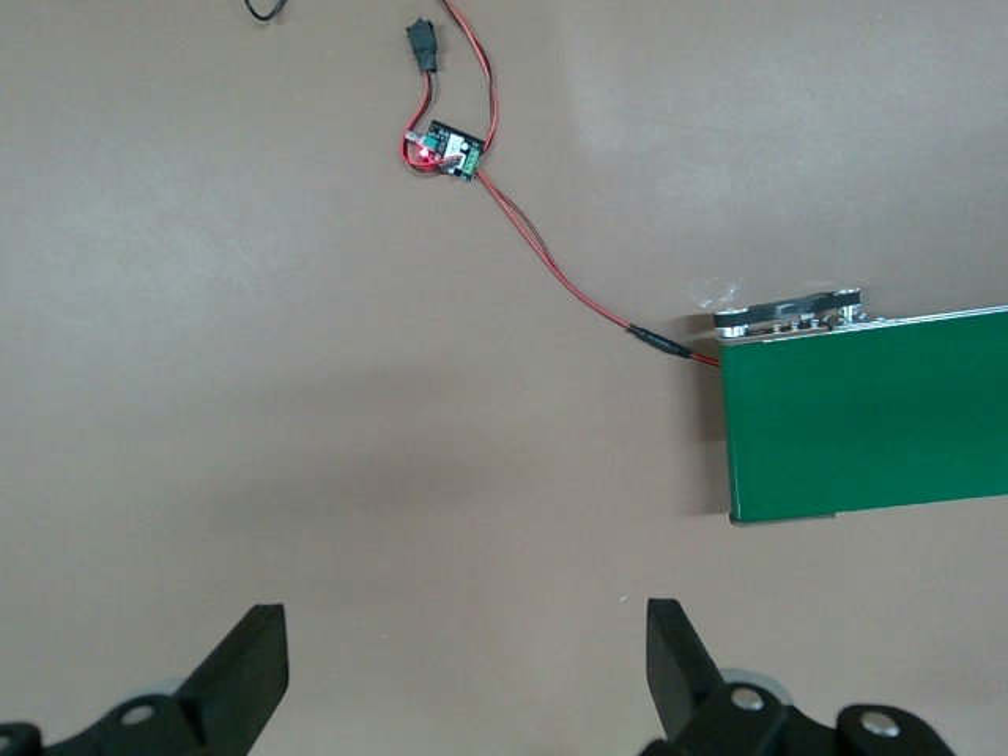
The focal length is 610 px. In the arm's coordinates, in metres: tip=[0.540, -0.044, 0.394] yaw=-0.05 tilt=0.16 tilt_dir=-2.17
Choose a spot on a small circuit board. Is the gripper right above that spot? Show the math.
Small circuit board: pixel (444, 150)
Going straight down, the gripper lands at: (534, 353)
Error right in the picture: about -0.075 m
Error up in the picture: about 0.176 m
Picture right, in the arm's axes = (cos(yaw), sin(yaw)) = (cos(-0.05), sin(-0.05)) = (0.999, -0.050)
Picture up, in the arm's axes = (-sin(yaw), cos(yaw)) = (0.050, 0.999)
Move = error right * picture right + error up * picture up = -0.075 * (0.999, -0.050) + 0.176 * (0.050, 0.999) = (-0.066, 0.180) m
Goal = tip + move = (0.540, -0.044) + (-0.066, 0.180) = (0.474, 0.136) m
Distance to move = sqrt((-0.066)^2 + 0.180^2) = 0.192 m
Lined up (within 0.02 m)? 0.192 >= 0.02, so no
